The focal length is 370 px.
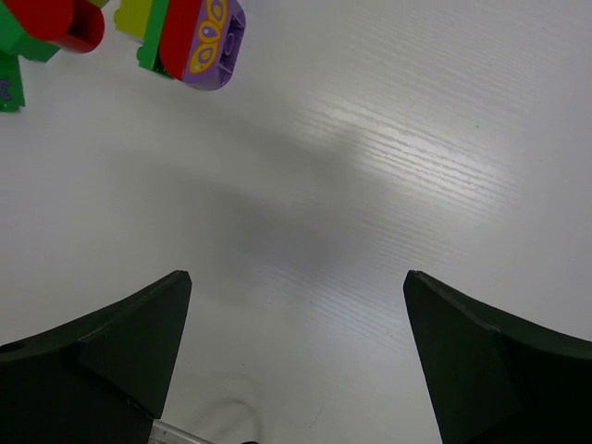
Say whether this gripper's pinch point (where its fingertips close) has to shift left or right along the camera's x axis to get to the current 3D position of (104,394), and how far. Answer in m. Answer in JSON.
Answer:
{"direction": "left", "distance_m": 0.044}

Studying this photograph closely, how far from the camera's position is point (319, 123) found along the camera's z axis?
0.807ft

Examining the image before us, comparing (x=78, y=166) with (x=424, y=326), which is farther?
(x=78, y=166)

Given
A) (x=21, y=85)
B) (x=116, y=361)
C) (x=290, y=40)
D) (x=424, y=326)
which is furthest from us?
(x=21, y=85)

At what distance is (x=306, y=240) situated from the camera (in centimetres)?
26.4

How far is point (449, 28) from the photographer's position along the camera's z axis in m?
0.226

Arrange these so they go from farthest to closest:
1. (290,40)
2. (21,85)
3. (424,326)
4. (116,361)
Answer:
1. (21,85)
2. (290,40)
3. (424,326)
4. (116,361)

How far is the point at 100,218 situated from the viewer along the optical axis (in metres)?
0.277

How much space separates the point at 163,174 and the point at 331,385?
0.207 meters

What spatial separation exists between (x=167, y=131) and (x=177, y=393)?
0.698 feet

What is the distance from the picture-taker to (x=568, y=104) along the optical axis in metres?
0.229

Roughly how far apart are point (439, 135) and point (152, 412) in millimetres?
222

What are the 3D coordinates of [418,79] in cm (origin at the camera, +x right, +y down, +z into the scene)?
(7.5, -9.5, 23.4)

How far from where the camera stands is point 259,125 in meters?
0.250

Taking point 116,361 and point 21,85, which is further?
point 21,85

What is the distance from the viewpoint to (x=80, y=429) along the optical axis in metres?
0.075

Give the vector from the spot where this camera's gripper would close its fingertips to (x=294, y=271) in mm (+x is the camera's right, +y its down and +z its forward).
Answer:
(-3, 12, 121)

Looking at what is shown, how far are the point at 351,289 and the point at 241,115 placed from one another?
147mm

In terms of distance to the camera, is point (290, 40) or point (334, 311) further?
point (334, 311)

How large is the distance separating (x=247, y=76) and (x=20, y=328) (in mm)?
282

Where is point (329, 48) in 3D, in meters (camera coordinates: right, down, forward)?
(0.018, -0.116, 0.236)

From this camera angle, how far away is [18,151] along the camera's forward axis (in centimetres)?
27.2

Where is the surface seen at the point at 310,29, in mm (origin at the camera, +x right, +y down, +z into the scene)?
(5, -128, 234)

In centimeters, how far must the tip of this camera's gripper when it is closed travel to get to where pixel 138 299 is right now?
6.1

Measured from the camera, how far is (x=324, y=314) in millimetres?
275

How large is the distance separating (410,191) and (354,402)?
172 mm

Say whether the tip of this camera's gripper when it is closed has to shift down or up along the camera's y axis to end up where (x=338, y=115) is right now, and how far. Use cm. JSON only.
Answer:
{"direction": "up", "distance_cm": 9.6}
